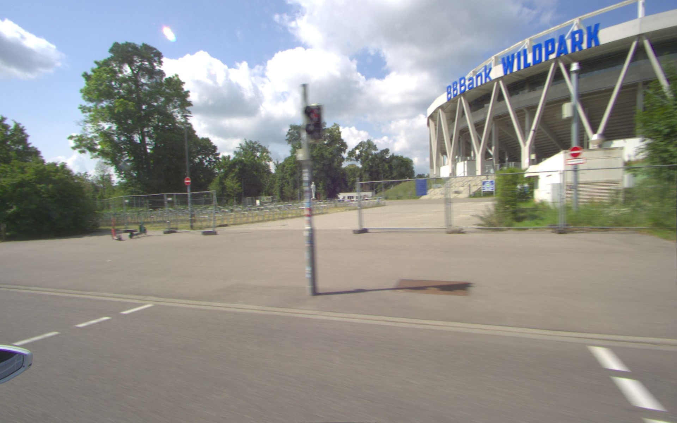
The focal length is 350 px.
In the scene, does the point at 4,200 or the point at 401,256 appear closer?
the point at 401,256

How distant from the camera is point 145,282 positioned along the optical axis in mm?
7547

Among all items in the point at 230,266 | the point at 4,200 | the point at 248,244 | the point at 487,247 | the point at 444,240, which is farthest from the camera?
the point at 4,200

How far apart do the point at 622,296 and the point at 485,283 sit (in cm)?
193

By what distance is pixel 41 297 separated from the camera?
6.76m

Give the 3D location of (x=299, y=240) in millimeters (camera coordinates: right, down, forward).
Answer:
(-1498, 826, 13089)

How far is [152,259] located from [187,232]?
7.77 m

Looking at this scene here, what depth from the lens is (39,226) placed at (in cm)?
1808

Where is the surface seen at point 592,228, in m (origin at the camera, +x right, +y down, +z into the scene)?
(8.37, 0.35, 11.44)

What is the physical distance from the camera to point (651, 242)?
366 inches

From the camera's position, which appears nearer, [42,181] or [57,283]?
[57,283]

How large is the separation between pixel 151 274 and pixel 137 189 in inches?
1627

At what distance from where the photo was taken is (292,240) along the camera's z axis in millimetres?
13090

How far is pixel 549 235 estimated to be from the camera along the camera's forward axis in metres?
11.4

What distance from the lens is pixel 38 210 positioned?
18.0 metres

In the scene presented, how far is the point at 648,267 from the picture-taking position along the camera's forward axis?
681cm

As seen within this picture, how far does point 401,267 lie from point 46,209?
66.4 feet

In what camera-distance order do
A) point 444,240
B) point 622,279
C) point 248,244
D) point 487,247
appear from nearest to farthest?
1. point 622,279
2. point 487,247
3. point 444,240
4. point 248,244

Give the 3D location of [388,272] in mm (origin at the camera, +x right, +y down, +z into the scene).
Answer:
(1056, 1122, 7391)

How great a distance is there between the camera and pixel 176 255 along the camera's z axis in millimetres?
11106

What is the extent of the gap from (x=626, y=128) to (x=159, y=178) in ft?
256

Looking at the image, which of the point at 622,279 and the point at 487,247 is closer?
the point at 622,279

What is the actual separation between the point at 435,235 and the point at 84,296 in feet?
33.8
